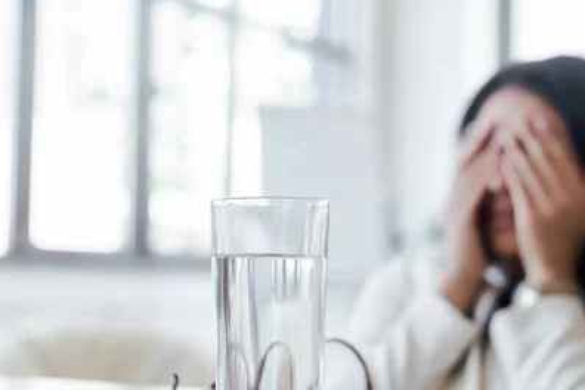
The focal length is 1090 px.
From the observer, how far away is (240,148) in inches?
134

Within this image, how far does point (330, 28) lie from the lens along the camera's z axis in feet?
13.8

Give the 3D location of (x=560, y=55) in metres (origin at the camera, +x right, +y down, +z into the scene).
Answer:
(0.36, -0.19, 1.45)

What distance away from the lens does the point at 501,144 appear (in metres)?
1.42

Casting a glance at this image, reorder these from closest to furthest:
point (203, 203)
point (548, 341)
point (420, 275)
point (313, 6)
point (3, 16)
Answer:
point (548, 341)
point (420, 275)
point (3, 16)
point (203, 203)
point (313, 6)

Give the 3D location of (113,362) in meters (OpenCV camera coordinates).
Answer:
(-0.25, 0.23, 1.50)

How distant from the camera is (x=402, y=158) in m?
4.18

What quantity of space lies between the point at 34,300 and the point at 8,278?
8 cm

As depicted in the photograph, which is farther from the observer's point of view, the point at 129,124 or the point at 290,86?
the point at 290,86

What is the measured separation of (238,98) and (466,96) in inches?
40.0

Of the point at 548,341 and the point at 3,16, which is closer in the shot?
the point at 548,341

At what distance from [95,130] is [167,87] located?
1.00 ft

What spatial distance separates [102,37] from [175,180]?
0.47 m

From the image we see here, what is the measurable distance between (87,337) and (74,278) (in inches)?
50.2

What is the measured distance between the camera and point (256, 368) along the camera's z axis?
2.00 feet

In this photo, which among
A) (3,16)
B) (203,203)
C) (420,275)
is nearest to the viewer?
(420,275)

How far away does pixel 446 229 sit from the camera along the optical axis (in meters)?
1.44

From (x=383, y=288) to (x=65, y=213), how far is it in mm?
1420

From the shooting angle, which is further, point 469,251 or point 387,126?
point 387,126

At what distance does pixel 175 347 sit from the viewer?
1.50m

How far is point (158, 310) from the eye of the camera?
10.0ft

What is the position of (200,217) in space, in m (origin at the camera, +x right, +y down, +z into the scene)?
(-0.27, 0.07, 3.24)

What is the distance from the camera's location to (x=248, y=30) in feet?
11.6
